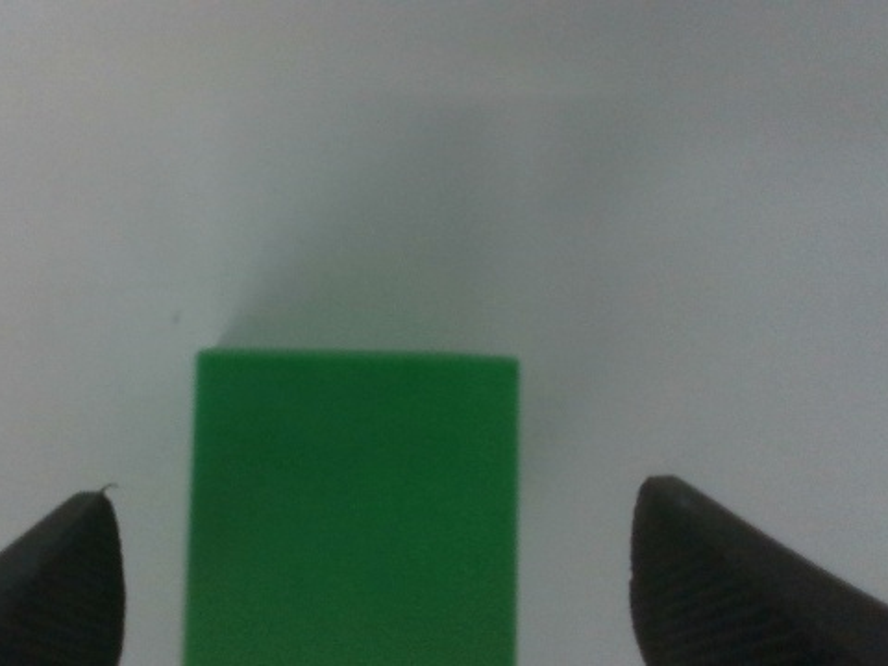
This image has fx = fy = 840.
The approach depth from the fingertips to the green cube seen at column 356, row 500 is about 1.2 centimeters.
